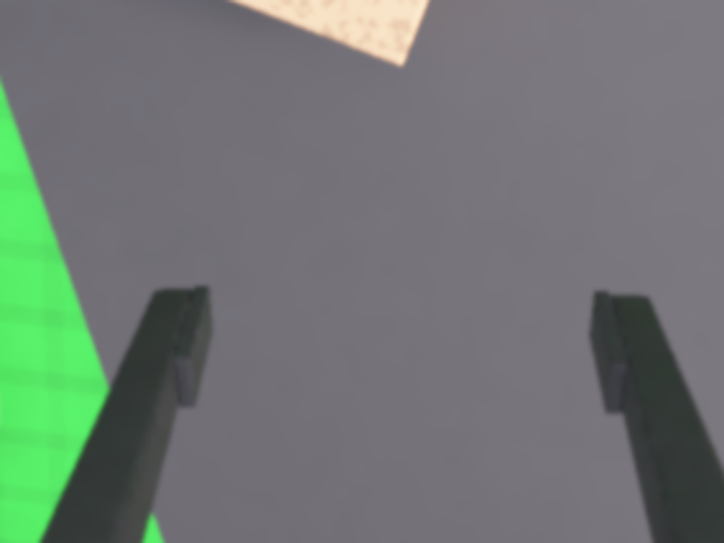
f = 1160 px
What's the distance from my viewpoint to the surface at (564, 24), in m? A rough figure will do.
0.31 meters
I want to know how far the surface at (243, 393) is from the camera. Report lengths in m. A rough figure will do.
0.37 meters
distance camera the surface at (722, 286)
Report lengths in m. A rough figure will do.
0.34 meters
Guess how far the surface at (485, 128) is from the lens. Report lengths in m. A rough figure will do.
0.33 meters
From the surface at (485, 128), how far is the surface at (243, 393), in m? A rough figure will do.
0.12 meters
